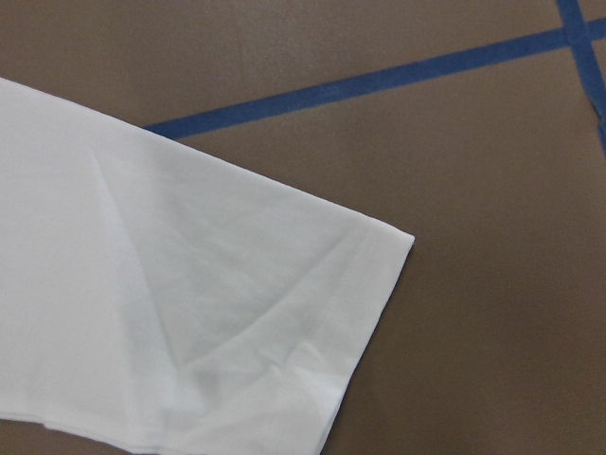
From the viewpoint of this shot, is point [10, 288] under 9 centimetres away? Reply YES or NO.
NO
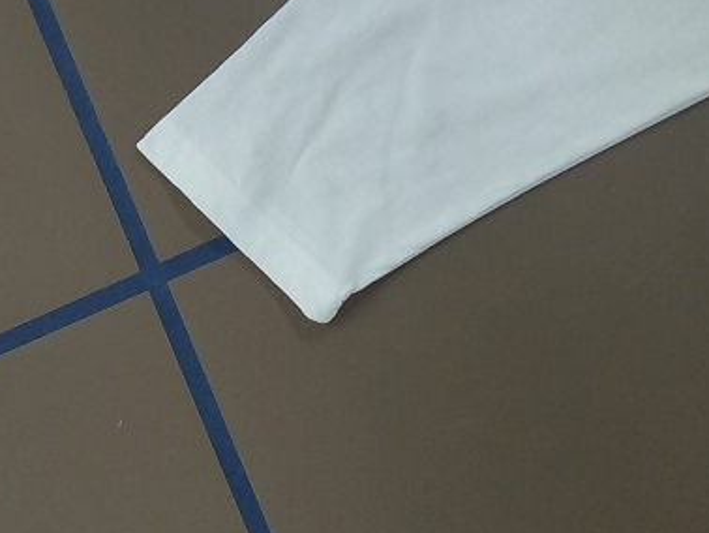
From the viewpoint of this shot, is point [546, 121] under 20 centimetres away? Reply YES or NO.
NO
